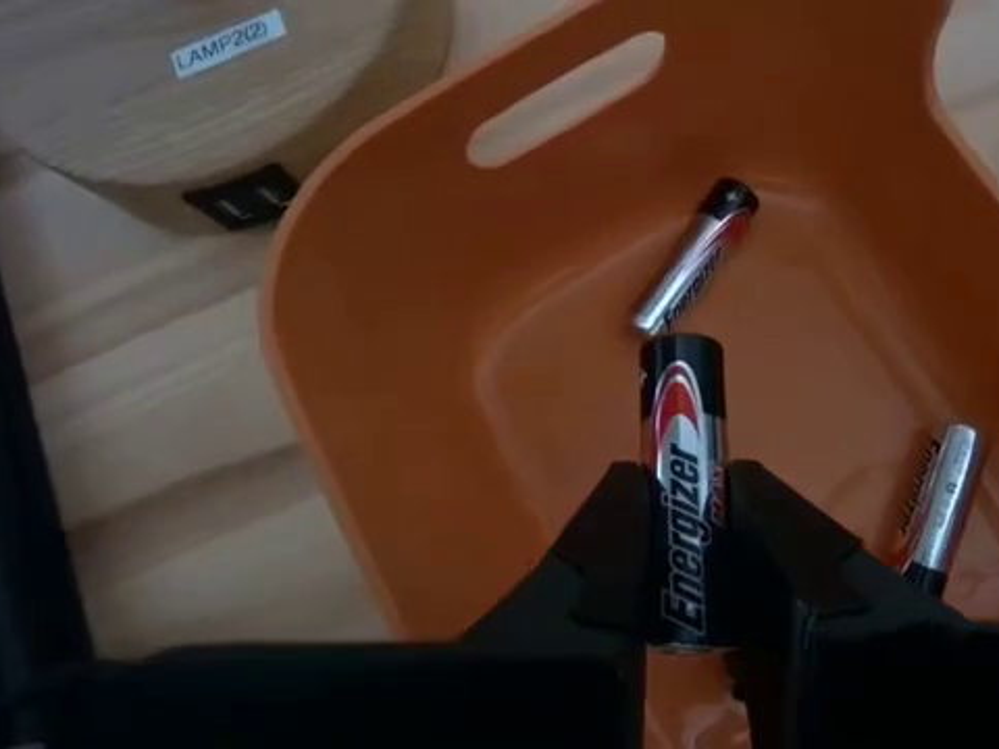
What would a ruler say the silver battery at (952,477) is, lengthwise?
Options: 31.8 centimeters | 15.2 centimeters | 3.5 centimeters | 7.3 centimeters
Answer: 3.5 centimeters
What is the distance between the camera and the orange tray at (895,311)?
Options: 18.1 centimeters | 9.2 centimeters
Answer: 18.1 centimeters
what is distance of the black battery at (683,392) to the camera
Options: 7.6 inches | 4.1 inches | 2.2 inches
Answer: 4.1 inches
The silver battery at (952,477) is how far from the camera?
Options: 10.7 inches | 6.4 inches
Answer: 6.4 inches
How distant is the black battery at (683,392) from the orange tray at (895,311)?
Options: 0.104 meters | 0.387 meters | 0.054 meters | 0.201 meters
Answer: 0.104 meters
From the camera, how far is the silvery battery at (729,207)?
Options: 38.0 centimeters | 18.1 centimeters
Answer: 18.1 centimeters
